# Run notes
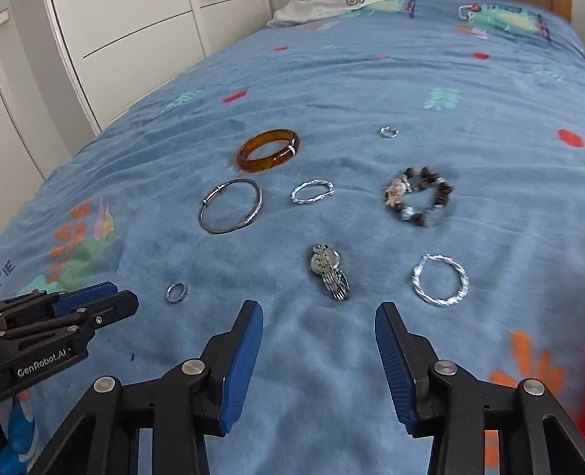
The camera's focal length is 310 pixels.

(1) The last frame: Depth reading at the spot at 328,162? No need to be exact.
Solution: 12 inches
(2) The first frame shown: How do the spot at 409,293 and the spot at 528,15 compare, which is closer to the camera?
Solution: the spot at 409,293
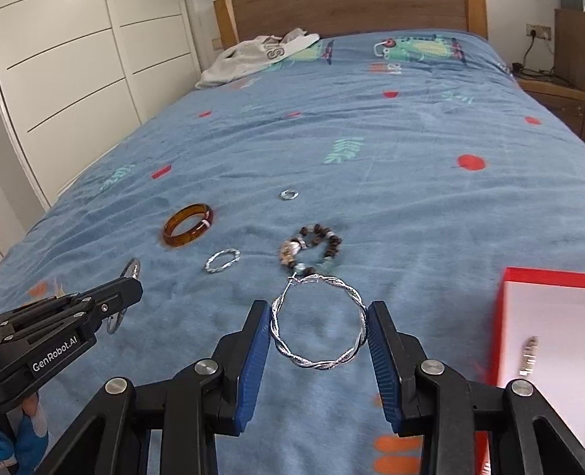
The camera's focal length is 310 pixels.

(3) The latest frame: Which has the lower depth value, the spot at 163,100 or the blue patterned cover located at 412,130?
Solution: the blue patterned cover located at 412,130
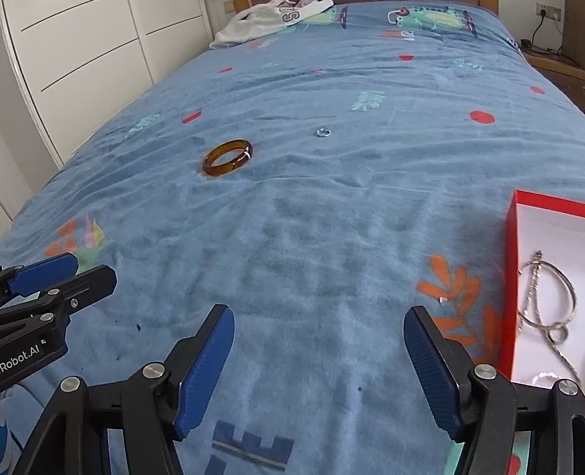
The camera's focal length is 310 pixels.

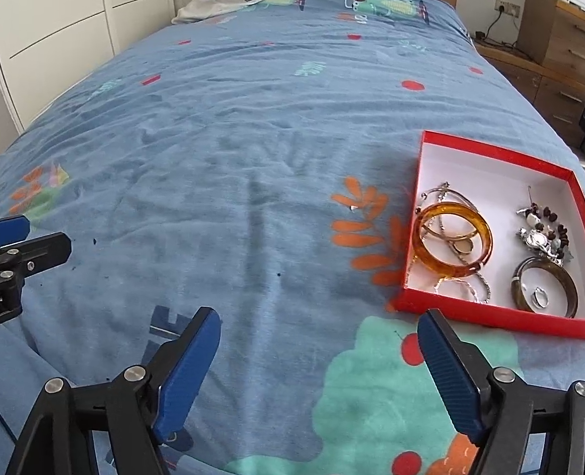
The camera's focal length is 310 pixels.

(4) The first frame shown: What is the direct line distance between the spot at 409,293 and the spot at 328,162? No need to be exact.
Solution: 7 inches
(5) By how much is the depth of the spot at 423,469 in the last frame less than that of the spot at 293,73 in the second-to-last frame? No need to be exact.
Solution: 20 inches
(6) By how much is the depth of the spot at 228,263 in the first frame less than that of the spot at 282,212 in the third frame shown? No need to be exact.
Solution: 3 inches
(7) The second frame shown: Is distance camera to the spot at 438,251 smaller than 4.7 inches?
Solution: no
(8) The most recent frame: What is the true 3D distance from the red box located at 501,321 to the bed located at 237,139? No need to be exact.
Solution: 14 inches
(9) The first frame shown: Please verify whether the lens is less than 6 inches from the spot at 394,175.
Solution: no
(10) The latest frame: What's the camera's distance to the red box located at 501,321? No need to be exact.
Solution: 7 inches
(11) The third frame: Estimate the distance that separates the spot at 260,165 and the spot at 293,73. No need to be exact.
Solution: 16 inches
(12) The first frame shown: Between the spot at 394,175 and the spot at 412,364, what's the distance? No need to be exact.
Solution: 9 inches
